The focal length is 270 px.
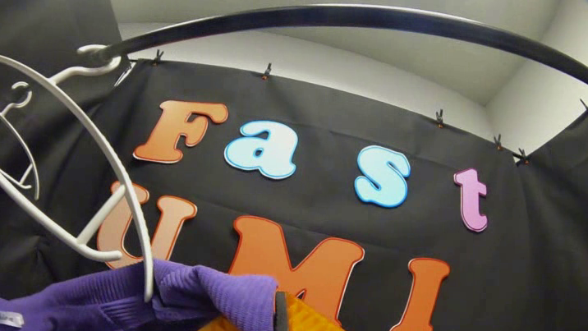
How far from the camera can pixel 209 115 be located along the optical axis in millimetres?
911

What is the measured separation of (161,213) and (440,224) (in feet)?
2.791

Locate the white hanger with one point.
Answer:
(66, 158)

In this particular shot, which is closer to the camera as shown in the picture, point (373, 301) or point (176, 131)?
point (373, 301)

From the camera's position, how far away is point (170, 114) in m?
0.902

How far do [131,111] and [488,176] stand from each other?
1.495 metres

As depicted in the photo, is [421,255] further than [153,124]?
No

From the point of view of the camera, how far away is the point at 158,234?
63.2 centimetres

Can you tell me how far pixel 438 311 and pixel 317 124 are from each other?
0.803 metres

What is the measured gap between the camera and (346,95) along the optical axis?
1047 millimetres

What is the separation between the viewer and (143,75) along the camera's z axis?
1.019 meters

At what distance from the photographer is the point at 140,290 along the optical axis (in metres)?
0.118

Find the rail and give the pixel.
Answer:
(394, 22)

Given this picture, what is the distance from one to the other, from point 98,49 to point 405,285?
0.847 metres

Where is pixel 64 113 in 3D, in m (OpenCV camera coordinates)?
(-0.807, -0.231, 0.656)

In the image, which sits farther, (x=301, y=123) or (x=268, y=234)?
(x=301, y=123)

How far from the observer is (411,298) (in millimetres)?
586

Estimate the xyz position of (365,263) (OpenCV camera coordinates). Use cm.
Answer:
(19.9, 29.1, 64.3)

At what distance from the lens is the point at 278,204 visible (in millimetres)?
727
